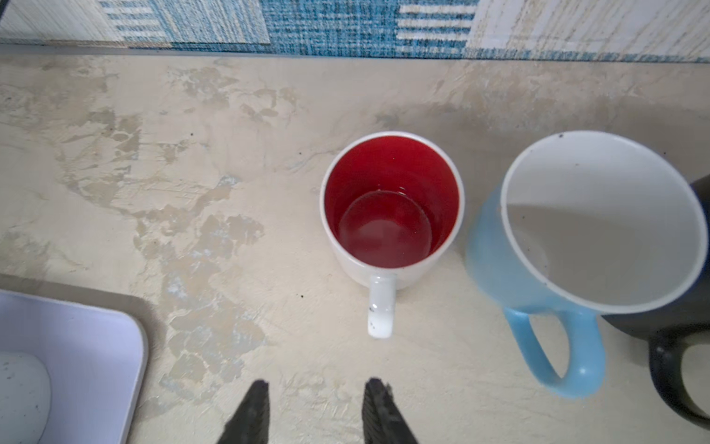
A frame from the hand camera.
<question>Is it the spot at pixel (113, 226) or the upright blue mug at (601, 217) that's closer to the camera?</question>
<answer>upright blue mug at (601, 217)</answer>
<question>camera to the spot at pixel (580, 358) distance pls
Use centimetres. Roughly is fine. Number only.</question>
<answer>15</answer>
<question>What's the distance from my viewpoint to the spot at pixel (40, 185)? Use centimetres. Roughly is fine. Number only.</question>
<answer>30</answer>
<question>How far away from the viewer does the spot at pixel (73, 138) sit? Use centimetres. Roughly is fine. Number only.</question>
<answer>31</answer>
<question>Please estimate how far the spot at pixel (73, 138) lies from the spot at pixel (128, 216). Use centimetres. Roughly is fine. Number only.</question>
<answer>13</answer>
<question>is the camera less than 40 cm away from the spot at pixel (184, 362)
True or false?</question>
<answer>true</answer>
